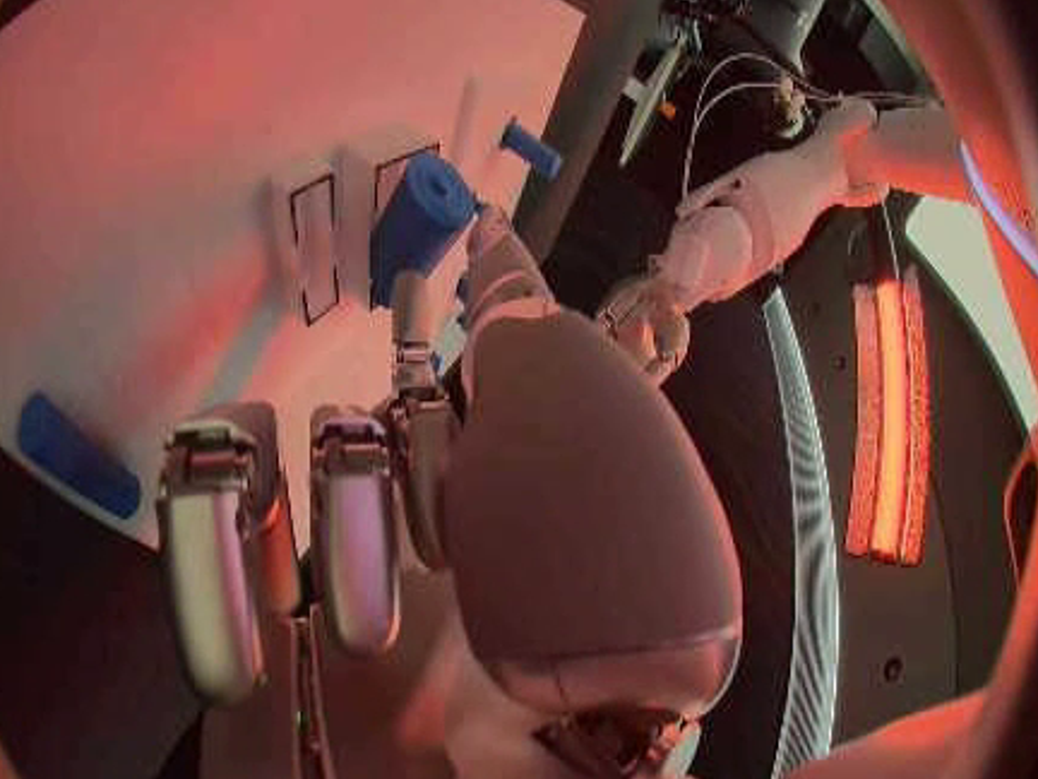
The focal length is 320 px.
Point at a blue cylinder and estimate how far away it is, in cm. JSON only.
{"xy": [428, 207], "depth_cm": 11.4}
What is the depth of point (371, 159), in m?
0.11
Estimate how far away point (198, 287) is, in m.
0.09
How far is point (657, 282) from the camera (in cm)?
32.6
